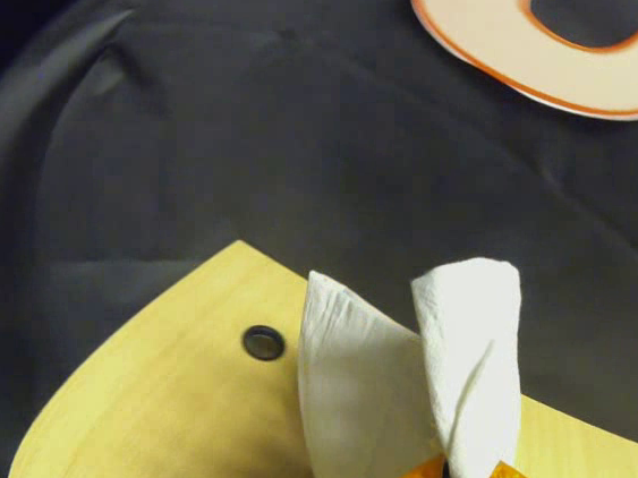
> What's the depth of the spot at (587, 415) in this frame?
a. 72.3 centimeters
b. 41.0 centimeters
b
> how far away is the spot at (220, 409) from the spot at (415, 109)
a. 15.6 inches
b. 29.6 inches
a
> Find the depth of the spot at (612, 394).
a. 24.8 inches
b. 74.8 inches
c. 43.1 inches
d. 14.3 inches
d
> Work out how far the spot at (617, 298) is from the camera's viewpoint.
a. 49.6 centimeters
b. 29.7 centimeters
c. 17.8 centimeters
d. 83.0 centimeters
b
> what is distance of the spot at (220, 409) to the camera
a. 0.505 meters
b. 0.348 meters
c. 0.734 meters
b
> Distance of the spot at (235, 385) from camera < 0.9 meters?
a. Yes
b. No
a
